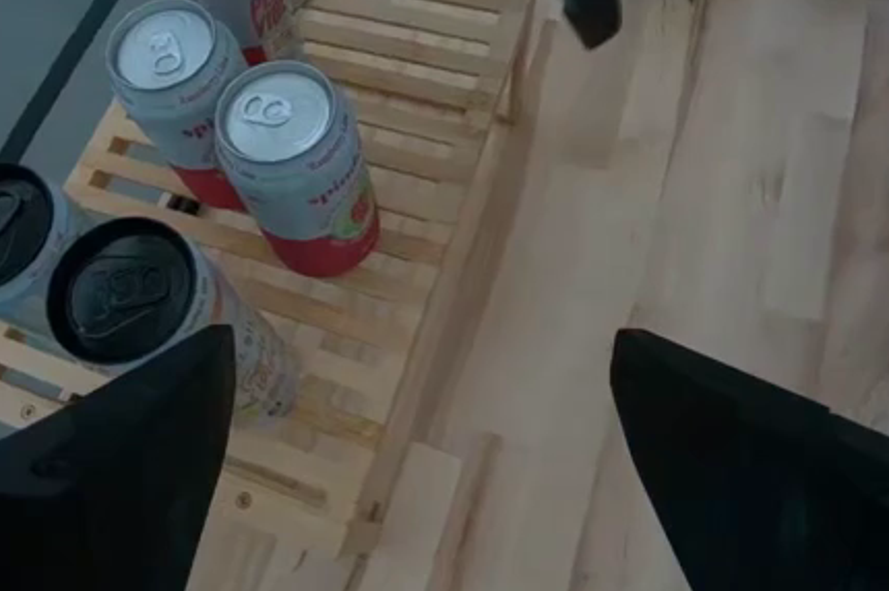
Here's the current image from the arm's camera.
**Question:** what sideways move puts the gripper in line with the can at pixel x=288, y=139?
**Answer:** The TCP must translate sideways to align with the can at pixel x=288, y=139, by 4.9cm to the left.

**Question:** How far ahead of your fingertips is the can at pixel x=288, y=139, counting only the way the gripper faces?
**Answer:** Counting only the direction the gripper points, the can at pixel x=288, y=139 is ahead of the jaw tips by 18.8cm.

